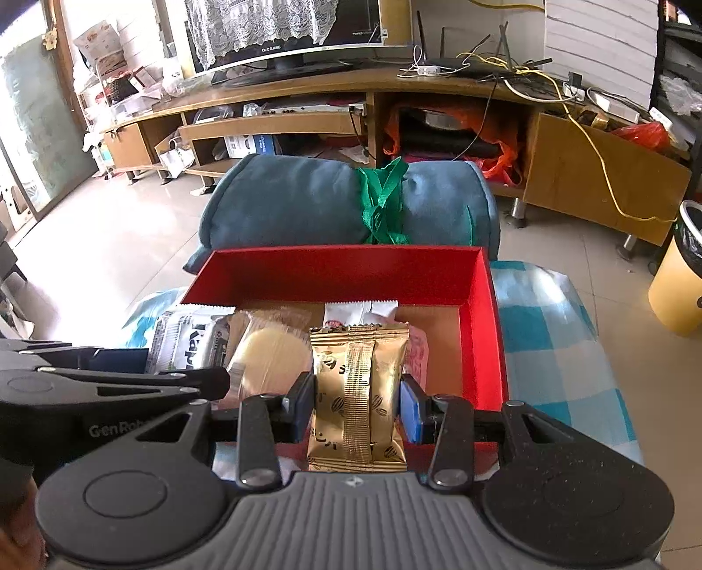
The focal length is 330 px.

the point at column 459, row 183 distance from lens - 375 mm
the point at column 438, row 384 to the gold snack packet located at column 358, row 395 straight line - 154 mm
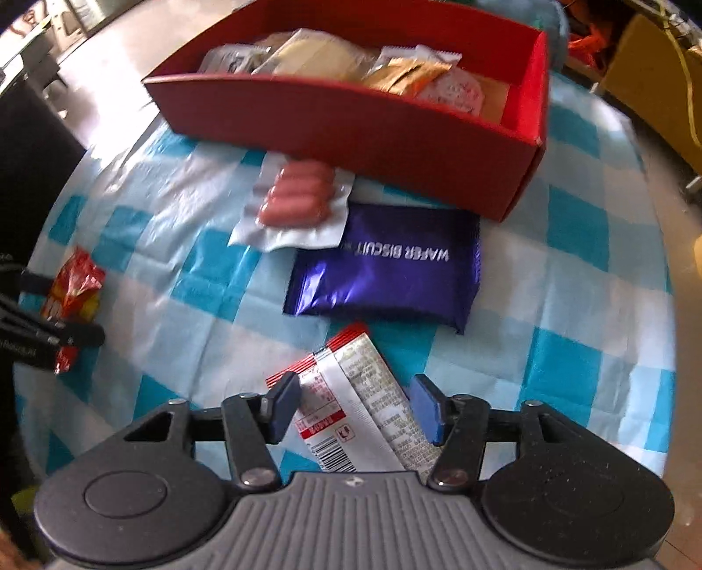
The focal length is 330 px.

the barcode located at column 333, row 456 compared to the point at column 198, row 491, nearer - the point at column 198, row 491
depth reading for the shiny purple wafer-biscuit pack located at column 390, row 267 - 170 mm
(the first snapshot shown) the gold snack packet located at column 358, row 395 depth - 134 mm
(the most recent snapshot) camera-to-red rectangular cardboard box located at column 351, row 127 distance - 159 mm
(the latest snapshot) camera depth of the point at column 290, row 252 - 191 mm
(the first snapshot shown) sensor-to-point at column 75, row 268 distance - 1009 mm
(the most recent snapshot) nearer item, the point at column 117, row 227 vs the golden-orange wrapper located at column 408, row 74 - the golden-orange wrapper located at column 408, row 74
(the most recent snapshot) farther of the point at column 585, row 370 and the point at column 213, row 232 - the point at column 213, row 232
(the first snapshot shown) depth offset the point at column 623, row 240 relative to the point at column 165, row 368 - 580 mm
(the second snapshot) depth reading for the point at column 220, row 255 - 197 mm
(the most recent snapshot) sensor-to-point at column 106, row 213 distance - 223 mm
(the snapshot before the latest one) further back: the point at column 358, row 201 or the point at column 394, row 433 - the point at column 358, row 201
